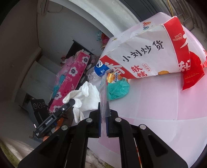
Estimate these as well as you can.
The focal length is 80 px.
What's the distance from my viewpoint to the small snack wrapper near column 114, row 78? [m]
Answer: The camera is separated from the small snack wrapper near column 114, row 78 by 0.300 metres.
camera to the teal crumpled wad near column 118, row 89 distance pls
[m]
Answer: The distance between the lens and the teal crumpled wad near column 118, row 89 is 0.220 metres.
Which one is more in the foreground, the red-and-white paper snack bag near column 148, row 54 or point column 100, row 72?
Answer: Out of the red-and-white paper snack bag near column 148, row 54 and point column 100, row 72, closest to the camera is the red-and-white paper snack bag near column 148, row 54.
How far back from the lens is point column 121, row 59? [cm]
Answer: The camera sees point column 121, row 59 at a depth of 15.3 centimetres.
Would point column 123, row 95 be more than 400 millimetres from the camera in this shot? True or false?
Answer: False
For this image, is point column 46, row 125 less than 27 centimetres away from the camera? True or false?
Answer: True
